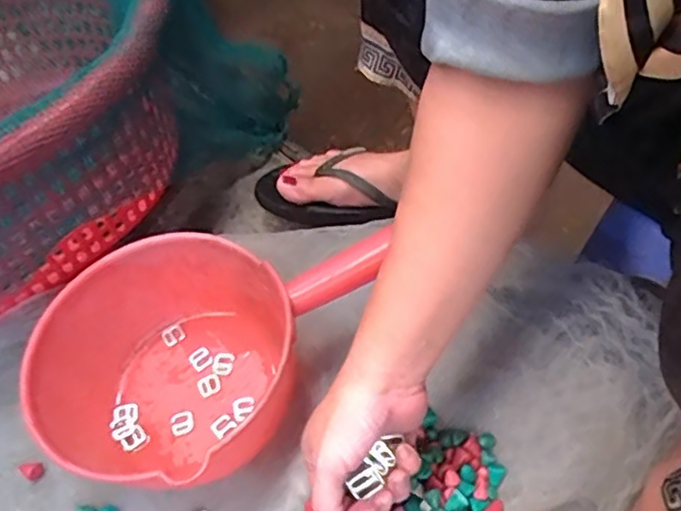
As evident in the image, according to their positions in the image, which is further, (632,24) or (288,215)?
(288,215)

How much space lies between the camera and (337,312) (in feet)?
1.756

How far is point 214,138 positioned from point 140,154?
0.100 metres

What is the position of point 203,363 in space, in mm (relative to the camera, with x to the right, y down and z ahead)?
(-116, 92, 549)

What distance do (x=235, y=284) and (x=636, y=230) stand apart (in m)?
0.349

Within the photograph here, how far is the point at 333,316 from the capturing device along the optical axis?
0.534 metres

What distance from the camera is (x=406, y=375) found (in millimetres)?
389

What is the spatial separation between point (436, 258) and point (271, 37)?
825mm

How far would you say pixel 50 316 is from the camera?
480 mm

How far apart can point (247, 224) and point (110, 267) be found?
17.5 centimetres

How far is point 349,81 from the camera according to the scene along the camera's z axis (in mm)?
1003

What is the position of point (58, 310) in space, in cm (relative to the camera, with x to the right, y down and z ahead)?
(-20.7, 4.1, 48.3)

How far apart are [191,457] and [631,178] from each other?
0.396 meters

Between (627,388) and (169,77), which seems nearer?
(627,388)

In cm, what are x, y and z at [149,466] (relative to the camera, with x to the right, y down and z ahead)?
(-15.0, 16.6, 51.1)

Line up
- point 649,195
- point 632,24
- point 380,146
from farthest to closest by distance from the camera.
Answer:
point 380,146 > point 649,195 > point 632,24

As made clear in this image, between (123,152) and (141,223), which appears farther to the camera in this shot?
(141,223)

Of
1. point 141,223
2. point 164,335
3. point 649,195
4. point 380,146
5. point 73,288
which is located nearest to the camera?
point 649,195

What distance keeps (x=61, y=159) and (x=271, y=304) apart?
7.76 inches

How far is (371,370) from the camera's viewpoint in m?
0.379

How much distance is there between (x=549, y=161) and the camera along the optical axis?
1.122 ft

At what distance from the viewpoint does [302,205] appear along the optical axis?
611 millimetres

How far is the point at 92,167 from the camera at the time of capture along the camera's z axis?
544 mm
